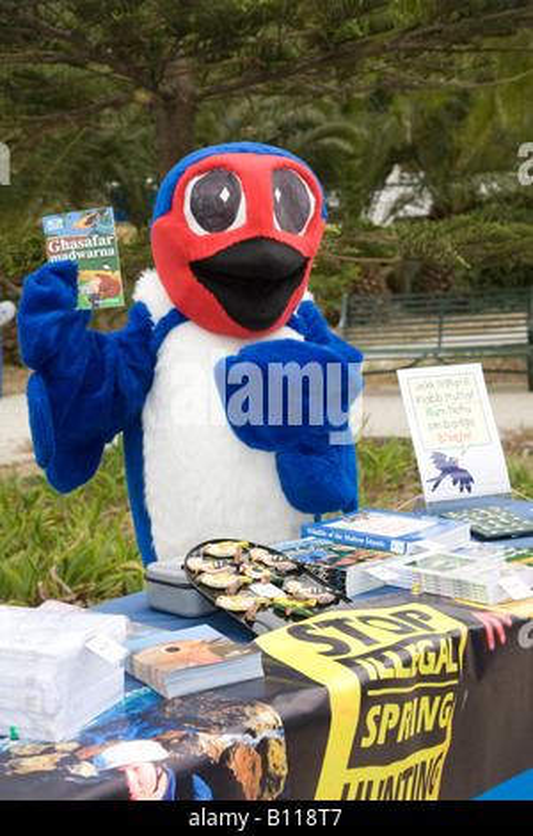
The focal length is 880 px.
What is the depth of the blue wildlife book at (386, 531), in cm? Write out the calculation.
Endpoints: (307, 525), (467, 543)
Actual size ≈ 32.1 cm
Apparent size = √((467 - 307)² + (543 - 525)²) = 161 px
Distance = focal length · actual size / apparent size = 880 · 32.1 / 161 = 175.5 cm
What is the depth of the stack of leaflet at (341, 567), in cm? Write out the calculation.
Endpoints: (276, 546), (392, 556)
Actual size ≈ 21.0 cm
Apparent size = √((392 - 276)² + (556 - 546)²) = 116 px
Distance = focal length · actual size / apparent size = 880 · 21.0 / 116 = 159.3 cm
